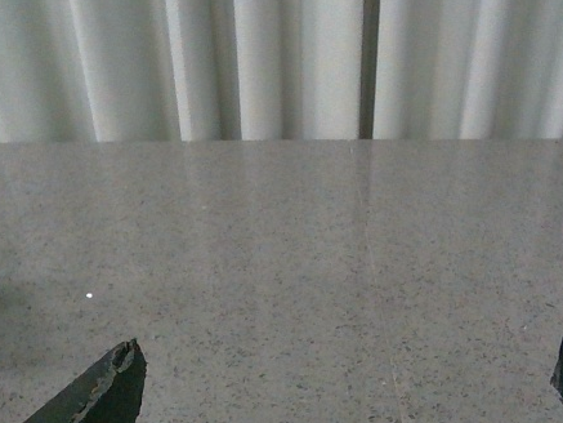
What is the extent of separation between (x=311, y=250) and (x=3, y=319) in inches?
9.37

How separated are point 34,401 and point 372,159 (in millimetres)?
453

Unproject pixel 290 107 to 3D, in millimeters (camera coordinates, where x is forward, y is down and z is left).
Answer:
(716, -142, -13)

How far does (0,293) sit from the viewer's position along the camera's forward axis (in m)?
0.389

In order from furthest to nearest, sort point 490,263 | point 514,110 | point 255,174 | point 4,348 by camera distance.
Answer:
point 514,110 → point 255,174 → point 490,263 → point 4,348

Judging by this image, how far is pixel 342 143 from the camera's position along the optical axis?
674 millimetres

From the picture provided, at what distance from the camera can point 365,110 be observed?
0.694 meters

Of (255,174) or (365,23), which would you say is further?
(365,23)

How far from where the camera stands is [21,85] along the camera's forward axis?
69.3 cm

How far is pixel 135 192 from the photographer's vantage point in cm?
54.9

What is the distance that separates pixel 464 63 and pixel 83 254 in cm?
51.5

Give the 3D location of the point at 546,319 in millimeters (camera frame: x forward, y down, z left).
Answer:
(348, 75, -185)

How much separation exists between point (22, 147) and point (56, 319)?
1.325ft

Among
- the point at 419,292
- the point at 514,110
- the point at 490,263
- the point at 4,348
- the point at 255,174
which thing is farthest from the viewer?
the point at 514,110

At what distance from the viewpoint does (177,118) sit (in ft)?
2.408

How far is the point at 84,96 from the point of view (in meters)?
0.707

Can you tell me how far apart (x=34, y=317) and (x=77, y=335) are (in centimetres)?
4.4

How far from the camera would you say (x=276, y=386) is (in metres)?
0.299

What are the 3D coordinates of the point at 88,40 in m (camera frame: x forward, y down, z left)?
(0.648, -0.210, 0.238)

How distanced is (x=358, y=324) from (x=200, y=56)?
0.449m

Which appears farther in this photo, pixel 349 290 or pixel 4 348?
pixel 349 290

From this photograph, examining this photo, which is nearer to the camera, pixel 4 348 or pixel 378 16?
pixel 4 348

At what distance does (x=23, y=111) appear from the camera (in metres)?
0.706
